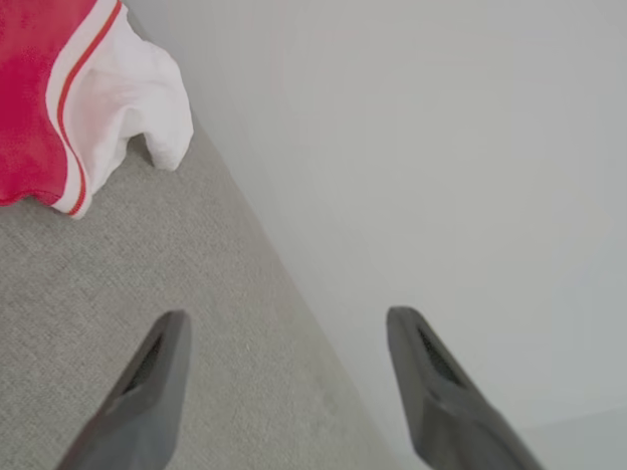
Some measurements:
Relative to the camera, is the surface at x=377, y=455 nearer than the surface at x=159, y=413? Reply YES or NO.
NO
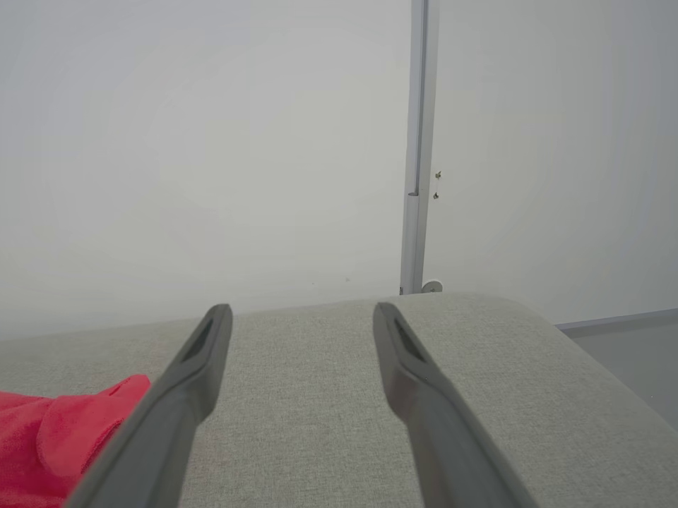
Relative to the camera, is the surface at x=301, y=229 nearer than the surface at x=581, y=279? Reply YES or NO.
YES
